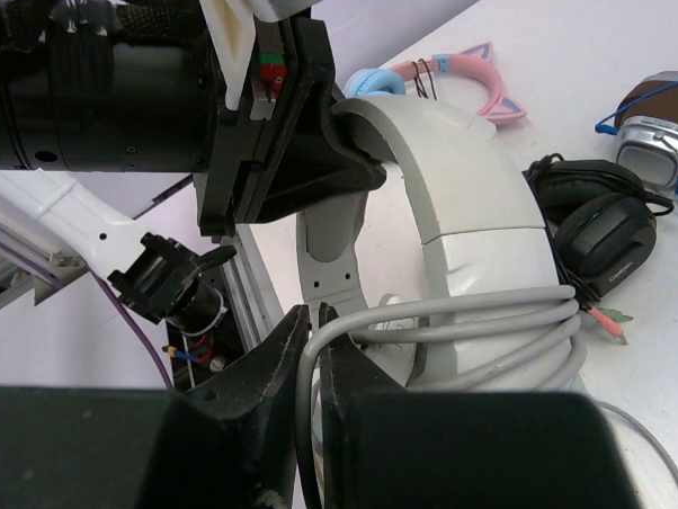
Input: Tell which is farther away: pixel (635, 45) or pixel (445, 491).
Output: pixel (635, 45)
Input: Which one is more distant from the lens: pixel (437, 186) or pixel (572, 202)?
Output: pixel (572, 202)
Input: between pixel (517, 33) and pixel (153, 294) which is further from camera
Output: pixel (517, 33)
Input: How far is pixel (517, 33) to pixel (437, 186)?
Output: 61.9 cm
